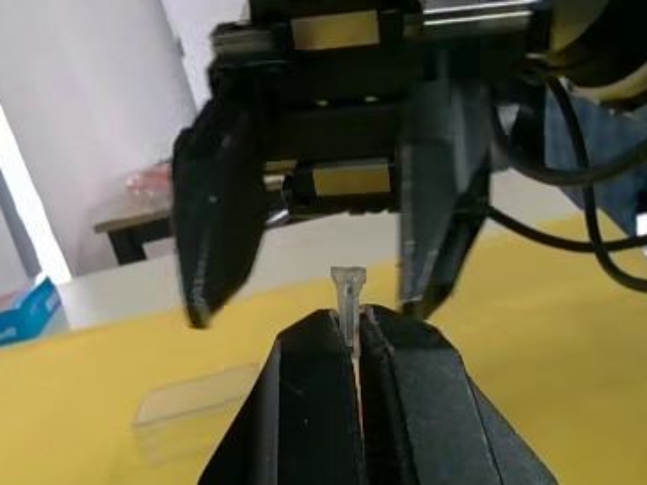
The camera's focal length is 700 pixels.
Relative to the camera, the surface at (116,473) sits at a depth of 33 cm.
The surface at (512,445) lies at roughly 7 cm from the camera.
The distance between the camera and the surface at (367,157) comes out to 18 cm.
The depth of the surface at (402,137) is 17 cm.
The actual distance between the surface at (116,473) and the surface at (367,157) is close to 23 cm.
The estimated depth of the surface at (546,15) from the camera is 16 cm.
